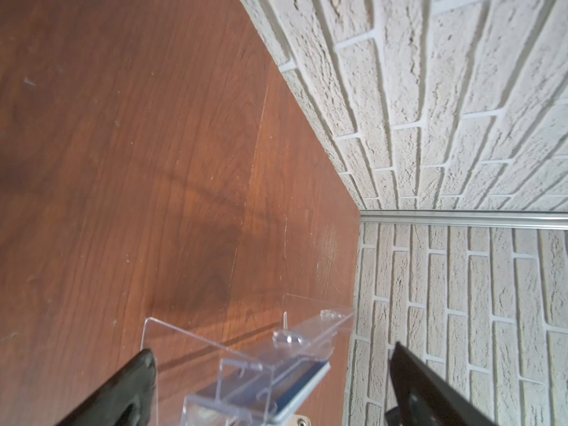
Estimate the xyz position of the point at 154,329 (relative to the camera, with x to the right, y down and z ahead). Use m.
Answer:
(-0.090, 0.076, 0.159)

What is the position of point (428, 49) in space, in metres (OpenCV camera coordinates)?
(0.159, -0.168, 0.275)

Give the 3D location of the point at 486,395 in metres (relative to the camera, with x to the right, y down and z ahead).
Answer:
(0.489, 0.412, 0.583)

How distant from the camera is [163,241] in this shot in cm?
16.5

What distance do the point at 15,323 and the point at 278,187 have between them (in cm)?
24.8

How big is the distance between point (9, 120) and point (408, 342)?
837 mm

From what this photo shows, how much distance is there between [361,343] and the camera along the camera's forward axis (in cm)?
72.9

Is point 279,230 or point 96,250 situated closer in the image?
point 96,250

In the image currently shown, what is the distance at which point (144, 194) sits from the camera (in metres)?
0.153

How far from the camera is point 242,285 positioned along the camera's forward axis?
245 mm

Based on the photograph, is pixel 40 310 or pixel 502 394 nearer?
pixel 40 310

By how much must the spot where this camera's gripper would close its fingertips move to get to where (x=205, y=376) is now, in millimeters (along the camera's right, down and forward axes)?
(-65, 80, 107)

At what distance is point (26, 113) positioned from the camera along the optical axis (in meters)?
0.105

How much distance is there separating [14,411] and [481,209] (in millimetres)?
865

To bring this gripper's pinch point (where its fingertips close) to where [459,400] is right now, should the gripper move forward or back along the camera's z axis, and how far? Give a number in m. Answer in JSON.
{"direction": "back", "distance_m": 0.031}

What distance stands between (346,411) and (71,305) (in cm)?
82.5

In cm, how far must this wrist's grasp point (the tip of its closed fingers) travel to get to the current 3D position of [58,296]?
11.2

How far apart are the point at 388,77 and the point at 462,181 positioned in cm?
35.4

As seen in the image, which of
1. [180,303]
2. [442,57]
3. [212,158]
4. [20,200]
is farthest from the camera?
[442,57]

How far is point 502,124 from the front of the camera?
36.4 centimetres

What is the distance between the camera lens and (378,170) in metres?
0.549

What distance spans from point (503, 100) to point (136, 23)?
1.365 feet

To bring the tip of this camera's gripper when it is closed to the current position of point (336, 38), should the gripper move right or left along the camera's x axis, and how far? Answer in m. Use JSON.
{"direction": "right", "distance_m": 0.061}

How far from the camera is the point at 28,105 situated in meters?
0.105

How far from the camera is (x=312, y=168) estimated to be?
40.7 centimetres

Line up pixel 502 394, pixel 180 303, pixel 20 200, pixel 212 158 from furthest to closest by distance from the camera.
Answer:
pixel 502 394 → pixel 212 158 → pixel 180 303 → pixel 20 200

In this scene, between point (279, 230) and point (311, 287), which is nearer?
point (279, 230)
